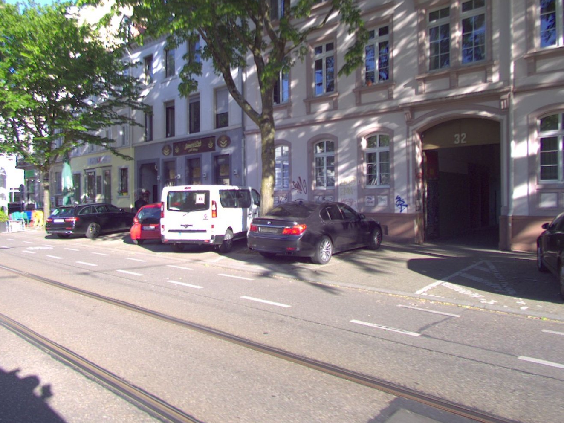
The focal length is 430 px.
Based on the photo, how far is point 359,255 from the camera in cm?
1232

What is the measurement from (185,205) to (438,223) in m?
9.13

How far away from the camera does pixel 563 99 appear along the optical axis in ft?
38.1

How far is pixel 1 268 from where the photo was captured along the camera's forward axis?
974cm

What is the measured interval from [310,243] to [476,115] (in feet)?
23.0

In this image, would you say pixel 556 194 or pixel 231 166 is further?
pixel 231 166

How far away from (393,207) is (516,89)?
16.1ft

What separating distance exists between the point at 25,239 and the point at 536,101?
817 inches

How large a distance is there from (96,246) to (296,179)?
26.7 feet

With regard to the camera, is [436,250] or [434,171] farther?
[434,171]

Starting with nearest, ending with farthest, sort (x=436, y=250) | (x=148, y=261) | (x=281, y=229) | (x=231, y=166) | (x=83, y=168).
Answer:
1. (x=281, y=229)
2. (x=148, y=261)
3. (x=436, y=250)
4. (x=231, y=166)
5. (x=83, y=168)

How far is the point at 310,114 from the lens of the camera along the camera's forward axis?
16773 mm

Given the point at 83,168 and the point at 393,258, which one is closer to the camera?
the point at 393,258

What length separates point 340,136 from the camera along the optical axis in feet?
52.2

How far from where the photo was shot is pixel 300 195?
17.2 metres

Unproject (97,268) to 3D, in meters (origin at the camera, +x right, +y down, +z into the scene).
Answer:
(-4.46, 1.35, 10.08)

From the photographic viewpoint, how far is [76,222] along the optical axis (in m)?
17.0

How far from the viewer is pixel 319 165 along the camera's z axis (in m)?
17.3

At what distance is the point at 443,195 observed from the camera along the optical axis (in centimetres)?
1627

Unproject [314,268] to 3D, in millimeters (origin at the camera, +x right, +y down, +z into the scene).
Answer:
(748, 1314, 10219)

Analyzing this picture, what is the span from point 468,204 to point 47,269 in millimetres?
16098

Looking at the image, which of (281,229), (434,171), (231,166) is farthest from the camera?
(231,166)

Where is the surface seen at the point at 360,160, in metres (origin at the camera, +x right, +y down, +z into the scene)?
(2.82, -1.77, 15.46)
